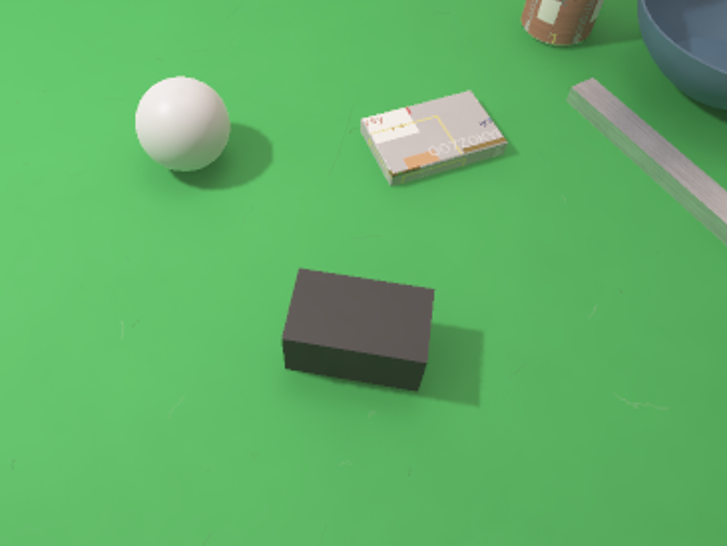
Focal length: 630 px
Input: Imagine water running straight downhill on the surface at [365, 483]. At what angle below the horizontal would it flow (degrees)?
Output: 0
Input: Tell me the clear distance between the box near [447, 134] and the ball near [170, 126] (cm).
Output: 9
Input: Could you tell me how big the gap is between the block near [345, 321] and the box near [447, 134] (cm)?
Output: 9
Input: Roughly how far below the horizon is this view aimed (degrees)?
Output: 58
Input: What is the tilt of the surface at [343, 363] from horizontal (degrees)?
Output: 90
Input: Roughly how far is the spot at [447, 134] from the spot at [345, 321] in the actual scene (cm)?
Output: 17
